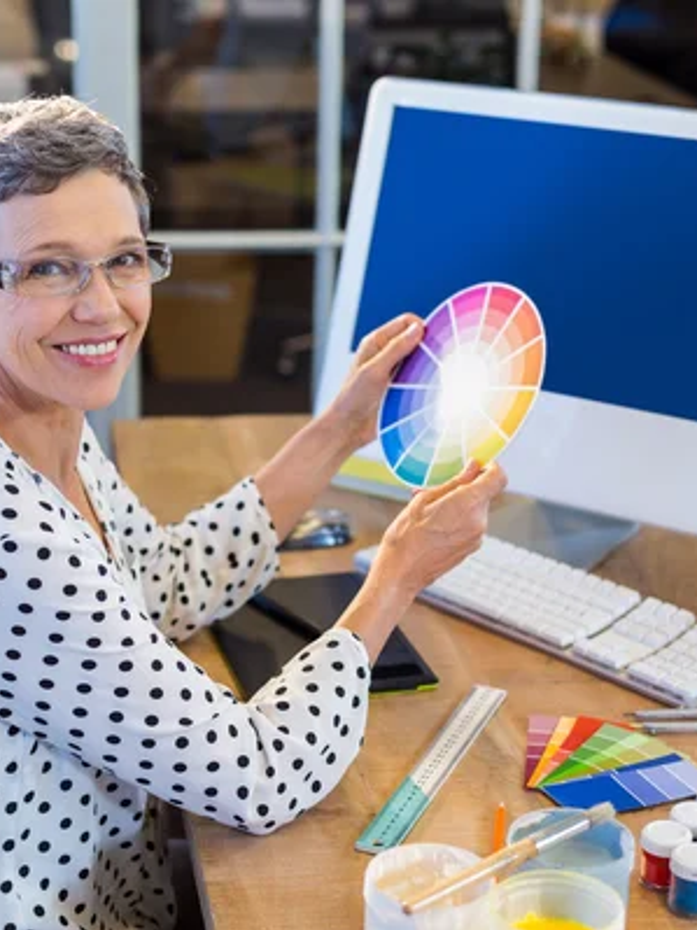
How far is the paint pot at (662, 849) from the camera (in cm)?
131.2
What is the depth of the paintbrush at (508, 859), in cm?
127.8
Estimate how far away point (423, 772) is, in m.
1.48
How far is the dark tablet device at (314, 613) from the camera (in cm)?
176.4
